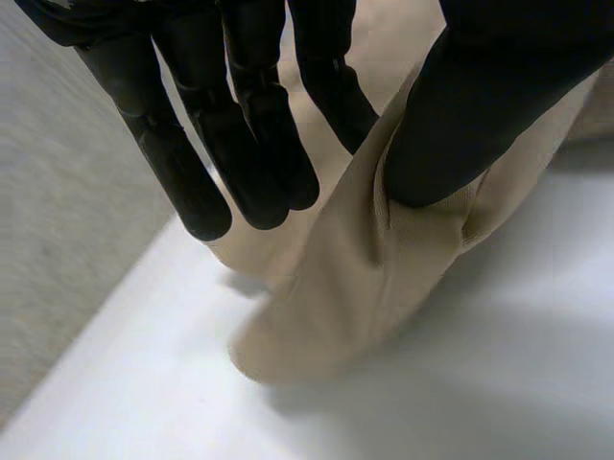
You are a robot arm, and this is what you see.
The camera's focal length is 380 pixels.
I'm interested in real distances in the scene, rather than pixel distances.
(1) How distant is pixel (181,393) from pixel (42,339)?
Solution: 300mm
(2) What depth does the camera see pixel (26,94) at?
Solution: 477mm
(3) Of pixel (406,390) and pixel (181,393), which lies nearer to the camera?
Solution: pixel (406,390)
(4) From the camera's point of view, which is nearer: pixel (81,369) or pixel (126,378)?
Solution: pixel (126,378)
